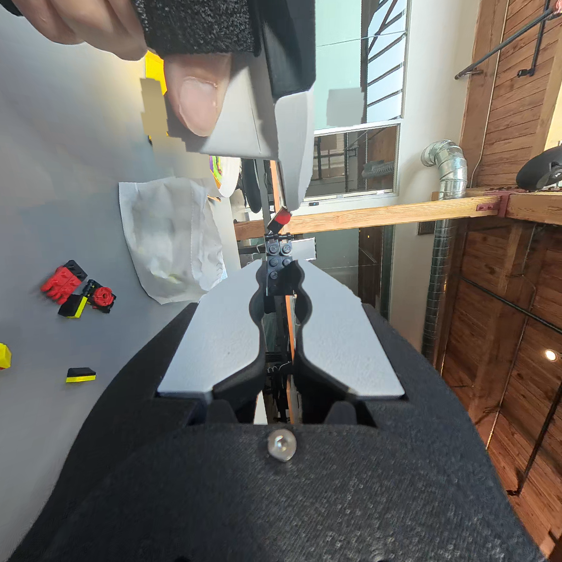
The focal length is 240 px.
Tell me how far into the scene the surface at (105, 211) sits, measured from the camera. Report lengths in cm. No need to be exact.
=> 21 centimetres
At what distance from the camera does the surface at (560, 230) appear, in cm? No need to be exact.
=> 236 centimetres
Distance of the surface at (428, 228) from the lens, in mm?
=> 3690 millimetres
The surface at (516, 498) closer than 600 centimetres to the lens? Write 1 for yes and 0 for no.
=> 1
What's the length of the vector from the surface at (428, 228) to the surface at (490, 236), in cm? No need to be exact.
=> 75 centimetres
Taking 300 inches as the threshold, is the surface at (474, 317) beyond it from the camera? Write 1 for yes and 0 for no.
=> 0
